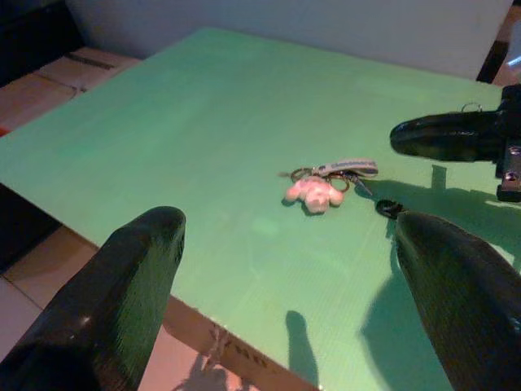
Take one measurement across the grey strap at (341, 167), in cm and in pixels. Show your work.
Actual size ≈ 6.1 cm
Edges: (315, 167), (377, 167)
Apparent size = 377 − 315 = 62 px
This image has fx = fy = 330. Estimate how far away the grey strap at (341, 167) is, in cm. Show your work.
Depth = focal length × actual size / apparent size = 330 × 6.1 / 62 = 32.5 cm
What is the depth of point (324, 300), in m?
0.255
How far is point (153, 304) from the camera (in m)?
0.077
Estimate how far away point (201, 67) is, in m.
0.510
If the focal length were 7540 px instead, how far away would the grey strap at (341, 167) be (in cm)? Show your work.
Depth = focal length × actual size / apparent size = 7540 × 6.1 / 62 = 741.8 cm
